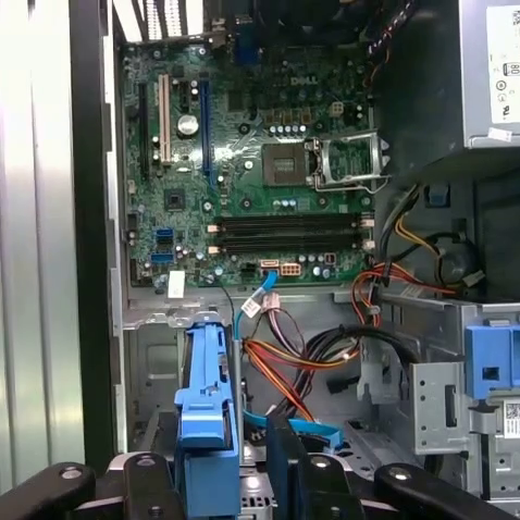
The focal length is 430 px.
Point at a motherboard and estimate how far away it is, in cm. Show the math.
Position in the image: (230, 131)
Edge pixels: (246, 55), (250, 285)
Size in the image = sqrt((250 - 246)^2 + (285 - 55)^2) = 230 px
Real size ≈ 22.9 cm
Depth = focal length * real size / size in the image = 430 * 22.9 / 230 = 42.8 cm
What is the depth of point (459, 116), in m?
0.289
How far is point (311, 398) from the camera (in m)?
0.447
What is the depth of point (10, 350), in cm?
45.4
